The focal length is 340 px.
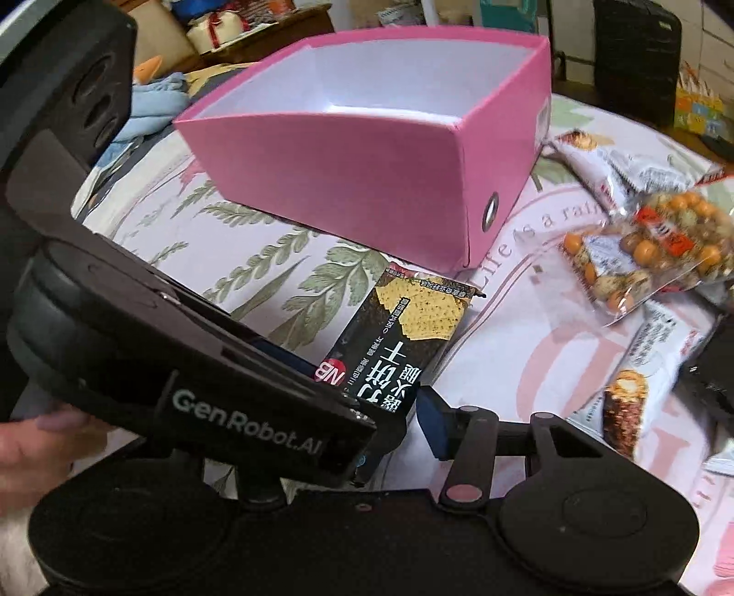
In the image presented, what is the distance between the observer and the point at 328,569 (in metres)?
0.041

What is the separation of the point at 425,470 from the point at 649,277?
0.174 meters

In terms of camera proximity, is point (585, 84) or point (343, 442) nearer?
point (343, 442)

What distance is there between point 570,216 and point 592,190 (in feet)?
0.131

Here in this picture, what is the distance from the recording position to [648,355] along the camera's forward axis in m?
0.136

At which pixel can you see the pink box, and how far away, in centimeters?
(367, 151), 16.5 centimeters

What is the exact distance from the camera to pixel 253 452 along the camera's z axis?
65 millimetres

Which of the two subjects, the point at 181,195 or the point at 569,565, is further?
the point at 181,195

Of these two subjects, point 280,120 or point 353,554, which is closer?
point 353,554

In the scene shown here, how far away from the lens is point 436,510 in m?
0.056

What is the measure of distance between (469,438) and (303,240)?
234 mm

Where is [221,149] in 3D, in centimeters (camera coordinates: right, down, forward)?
(-12.0, -14.5, 24.8)

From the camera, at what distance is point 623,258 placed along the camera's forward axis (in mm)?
168

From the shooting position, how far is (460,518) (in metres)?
0.053

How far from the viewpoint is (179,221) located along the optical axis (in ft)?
1.200

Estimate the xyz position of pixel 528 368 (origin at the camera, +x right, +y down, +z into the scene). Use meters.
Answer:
(0.092, 0.027, 0.174)

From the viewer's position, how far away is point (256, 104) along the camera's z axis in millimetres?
315

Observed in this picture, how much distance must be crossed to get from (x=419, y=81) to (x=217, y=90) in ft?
0.695
